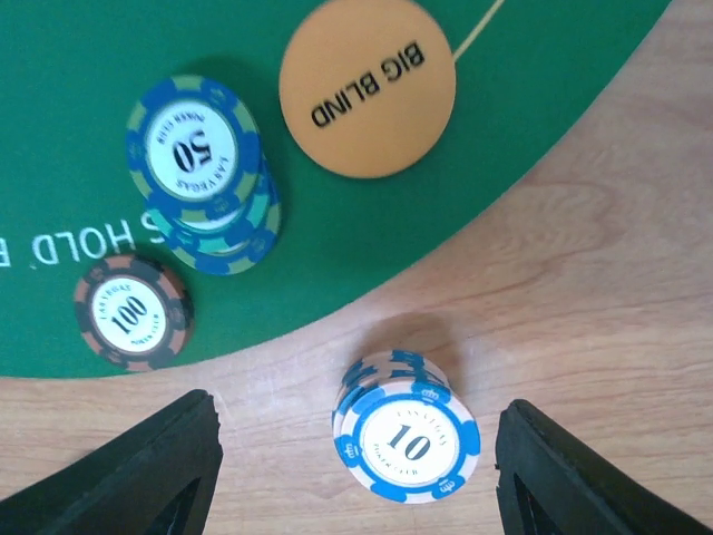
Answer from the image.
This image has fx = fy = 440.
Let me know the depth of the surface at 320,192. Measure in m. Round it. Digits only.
0.13
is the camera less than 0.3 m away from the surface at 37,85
yes
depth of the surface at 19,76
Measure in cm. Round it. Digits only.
14
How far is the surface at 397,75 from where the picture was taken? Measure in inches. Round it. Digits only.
5
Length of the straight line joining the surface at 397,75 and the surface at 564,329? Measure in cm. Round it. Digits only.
9
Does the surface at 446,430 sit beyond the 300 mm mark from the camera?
no
